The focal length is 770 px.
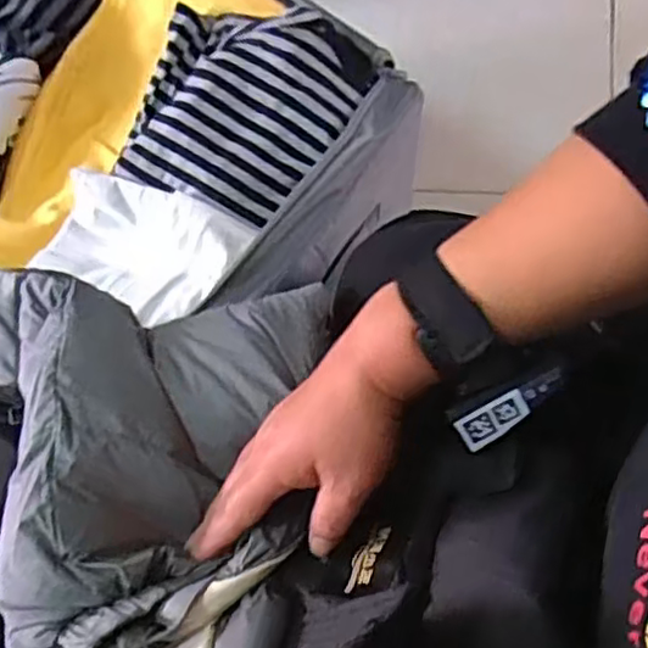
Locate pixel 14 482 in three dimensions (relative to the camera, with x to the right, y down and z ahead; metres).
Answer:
(-0.176, 0.092, 0.442)

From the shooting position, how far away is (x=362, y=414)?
15.42 inches

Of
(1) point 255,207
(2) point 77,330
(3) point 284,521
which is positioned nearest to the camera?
(3) point 284,521

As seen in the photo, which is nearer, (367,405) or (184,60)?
(367,405)

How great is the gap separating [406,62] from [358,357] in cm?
109.8

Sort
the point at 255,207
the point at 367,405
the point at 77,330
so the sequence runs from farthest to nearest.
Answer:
1. the point at 255,207
2. the point at 77,330
3. the point at 367,405

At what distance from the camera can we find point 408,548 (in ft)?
1.338

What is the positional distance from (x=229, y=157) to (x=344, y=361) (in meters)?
0.387

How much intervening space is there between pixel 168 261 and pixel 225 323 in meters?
0.233

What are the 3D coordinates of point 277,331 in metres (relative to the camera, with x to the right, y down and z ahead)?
(-0.030, 0.008, 0.516)

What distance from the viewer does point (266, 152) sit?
748 millimetres

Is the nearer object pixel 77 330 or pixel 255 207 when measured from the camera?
pixel 77 330

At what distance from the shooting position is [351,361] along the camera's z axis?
0.401 metres

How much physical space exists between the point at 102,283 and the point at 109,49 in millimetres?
258

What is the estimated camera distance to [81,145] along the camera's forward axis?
2.748 ft

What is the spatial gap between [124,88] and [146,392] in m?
0.464

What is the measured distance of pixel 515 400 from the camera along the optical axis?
0.398 metres

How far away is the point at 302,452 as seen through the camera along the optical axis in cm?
39.7

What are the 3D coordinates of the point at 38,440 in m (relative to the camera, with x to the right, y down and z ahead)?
(-0.164, 0.070, 0.452)

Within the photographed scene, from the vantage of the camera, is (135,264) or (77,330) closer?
(77,330)

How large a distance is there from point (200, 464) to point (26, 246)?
409 millimetres

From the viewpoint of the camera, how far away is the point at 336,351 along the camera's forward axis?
414 mm

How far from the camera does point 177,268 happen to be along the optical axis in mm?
723
